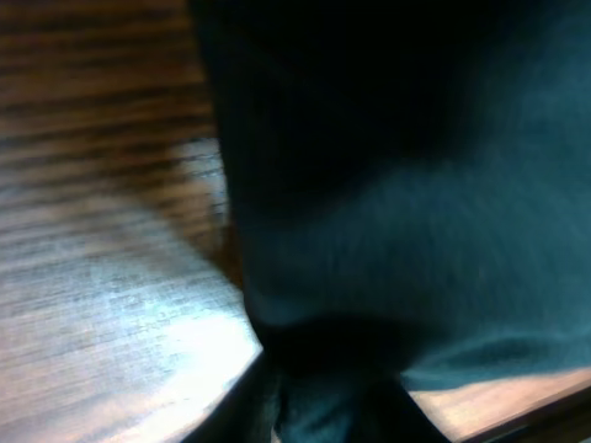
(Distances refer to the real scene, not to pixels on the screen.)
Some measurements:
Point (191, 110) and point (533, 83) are 6.2 cm apart.
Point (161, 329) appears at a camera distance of 9.5 cm.
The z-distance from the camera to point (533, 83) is 7.2 cm.
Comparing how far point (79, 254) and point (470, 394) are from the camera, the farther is point (470, 394).
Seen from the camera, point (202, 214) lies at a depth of 7.6 cm.
